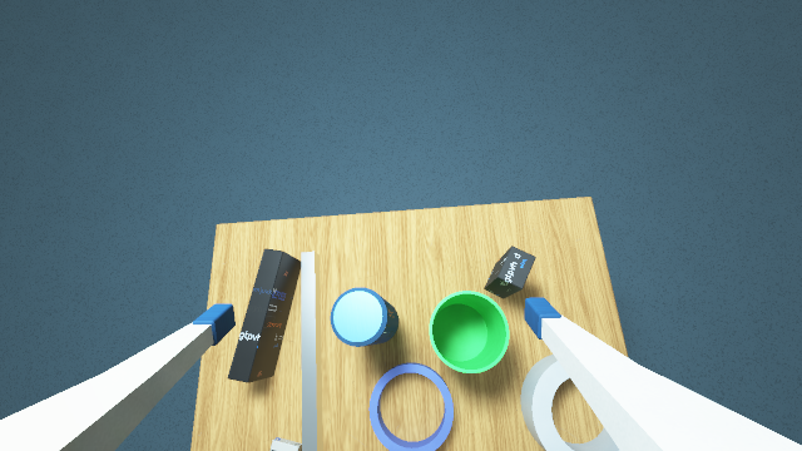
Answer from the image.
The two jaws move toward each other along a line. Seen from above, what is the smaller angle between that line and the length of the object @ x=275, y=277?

80°

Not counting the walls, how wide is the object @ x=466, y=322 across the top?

6.8 cm

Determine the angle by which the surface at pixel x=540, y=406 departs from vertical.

90°

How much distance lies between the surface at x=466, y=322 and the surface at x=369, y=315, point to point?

16.5 cm

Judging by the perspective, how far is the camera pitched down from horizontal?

72°

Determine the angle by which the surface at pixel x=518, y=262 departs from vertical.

90°

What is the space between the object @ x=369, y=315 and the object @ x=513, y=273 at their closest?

11.3 cm

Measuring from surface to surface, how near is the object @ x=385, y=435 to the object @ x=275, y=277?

12.7 cm

